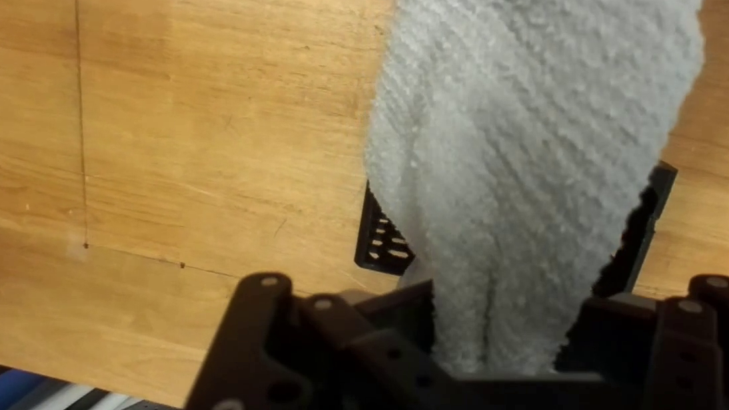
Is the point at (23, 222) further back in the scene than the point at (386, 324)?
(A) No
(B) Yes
B
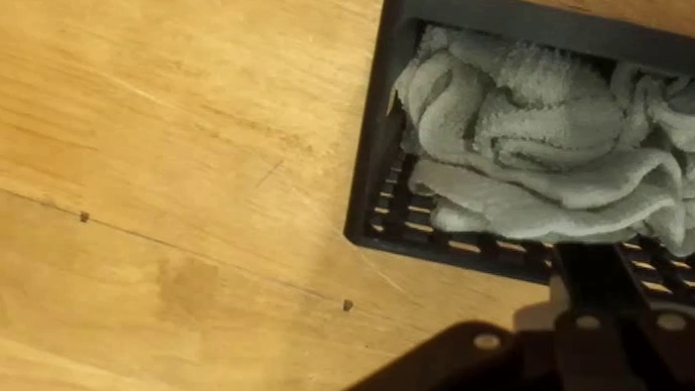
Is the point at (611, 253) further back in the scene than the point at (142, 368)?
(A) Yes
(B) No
B
